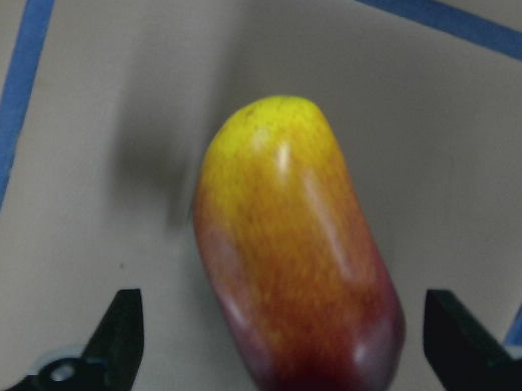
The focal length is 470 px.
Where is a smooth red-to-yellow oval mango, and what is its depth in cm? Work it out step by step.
Position in the image: (296, 261)
Endpoints: (213, 287), (368, 227)
Span in the image = √((368 - 213)² + (287 - 227)²) = 166 px
Actual span ≈ 5.8 cm
Depth = focal length × actual span / span in the image = 470 × 5.8 / 166 = 16.4 cm
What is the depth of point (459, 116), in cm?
19.6
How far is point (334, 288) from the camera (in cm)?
15.0
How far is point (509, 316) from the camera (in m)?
0.216
